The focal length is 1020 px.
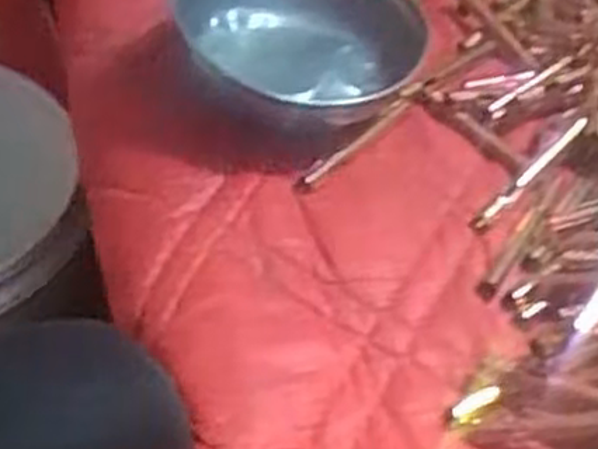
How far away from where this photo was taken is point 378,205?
517 mm

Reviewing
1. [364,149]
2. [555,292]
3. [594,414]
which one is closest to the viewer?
[594,414]

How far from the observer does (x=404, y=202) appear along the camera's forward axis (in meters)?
0.523

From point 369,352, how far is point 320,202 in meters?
0.088

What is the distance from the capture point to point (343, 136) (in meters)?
0.536

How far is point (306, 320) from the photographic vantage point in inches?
18.42

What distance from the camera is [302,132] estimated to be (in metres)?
0.537

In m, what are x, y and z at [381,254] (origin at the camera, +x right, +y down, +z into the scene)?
(0.040, 0.014, 0.497)

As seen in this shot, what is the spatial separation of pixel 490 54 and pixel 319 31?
4.04 inches

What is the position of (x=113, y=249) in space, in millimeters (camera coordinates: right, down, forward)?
(-91, 12, 499)

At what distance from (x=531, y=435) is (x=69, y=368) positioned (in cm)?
19.2

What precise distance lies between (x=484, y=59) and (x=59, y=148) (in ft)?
1.597

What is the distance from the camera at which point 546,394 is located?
1.439ft

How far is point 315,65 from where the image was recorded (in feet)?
1.900

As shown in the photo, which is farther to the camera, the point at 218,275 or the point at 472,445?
the point at 218,275

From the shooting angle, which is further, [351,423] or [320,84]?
[320,84]

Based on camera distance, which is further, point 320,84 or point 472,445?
point 320,84

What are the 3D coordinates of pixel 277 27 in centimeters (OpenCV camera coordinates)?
(-1.3, -11.8, 60.2)

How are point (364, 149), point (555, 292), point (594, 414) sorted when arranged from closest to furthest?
point (594, 414)
point (555, 292)
point (364, 149)

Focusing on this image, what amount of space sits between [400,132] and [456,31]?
0.104 meters

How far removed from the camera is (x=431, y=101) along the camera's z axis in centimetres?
57.7

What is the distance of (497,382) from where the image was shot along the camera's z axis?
45.0cm

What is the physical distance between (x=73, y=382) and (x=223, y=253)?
11.4cm
